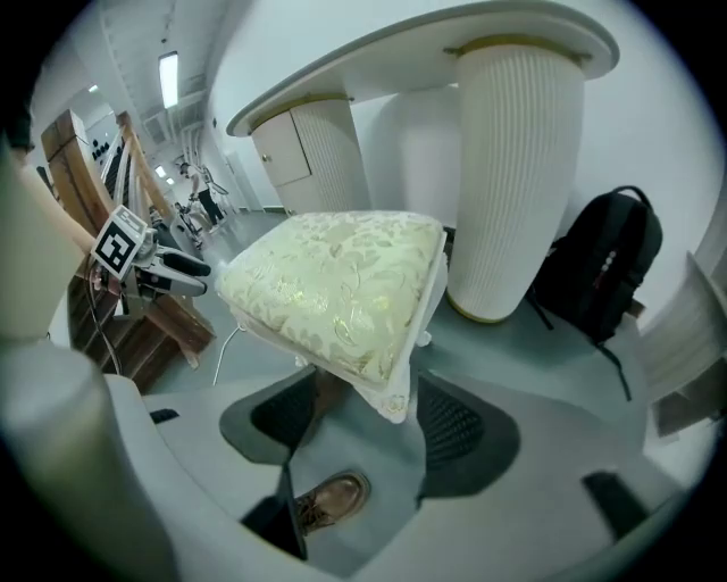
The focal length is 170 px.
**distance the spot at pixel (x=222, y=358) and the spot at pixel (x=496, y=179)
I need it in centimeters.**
119.9 centimeters

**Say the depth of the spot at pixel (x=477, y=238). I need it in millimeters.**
392 millimeters

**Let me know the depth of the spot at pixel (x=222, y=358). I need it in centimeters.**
66.0 centimeters

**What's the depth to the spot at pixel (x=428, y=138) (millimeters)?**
581 millimeters

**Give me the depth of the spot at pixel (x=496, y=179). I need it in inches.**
10.7 inches

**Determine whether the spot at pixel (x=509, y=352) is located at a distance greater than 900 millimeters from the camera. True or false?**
False

